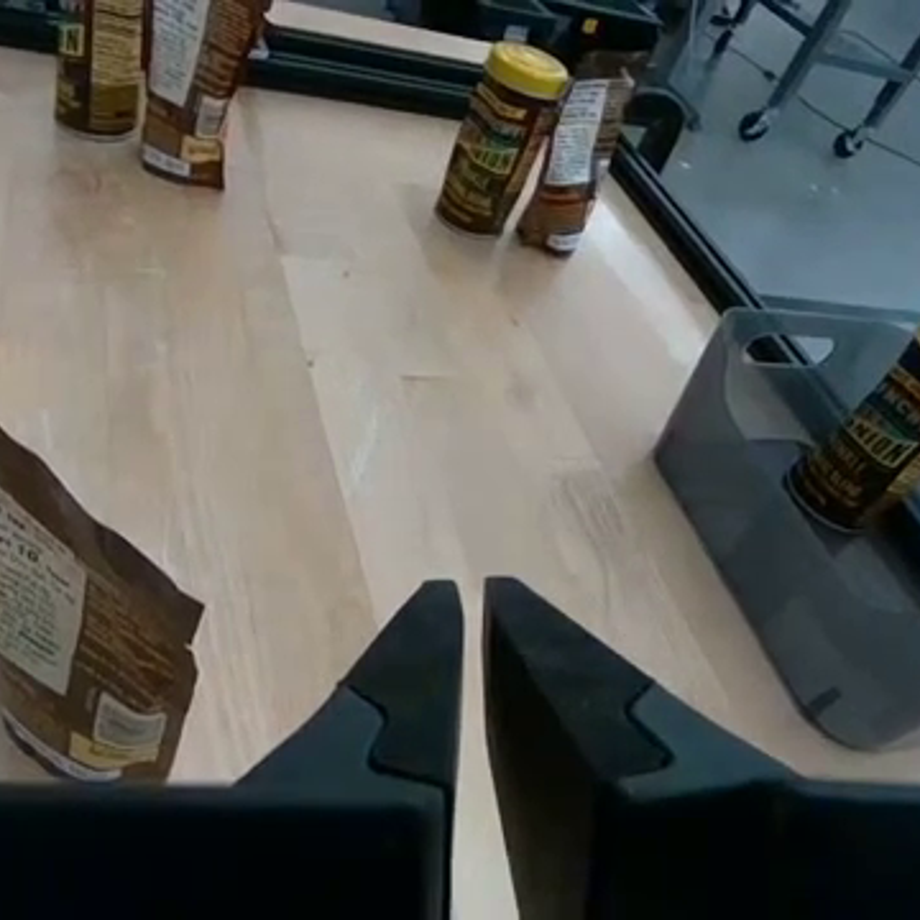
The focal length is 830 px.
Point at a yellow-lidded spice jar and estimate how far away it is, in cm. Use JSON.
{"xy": [502, 129], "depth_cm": 49.8}
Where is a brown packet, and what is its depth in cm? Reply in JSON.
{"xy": [88, 614], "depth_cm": 19.6}
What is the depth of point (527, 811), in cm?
7.9
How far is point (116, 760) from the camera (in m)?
0.230
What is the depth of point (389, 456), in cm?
37.9
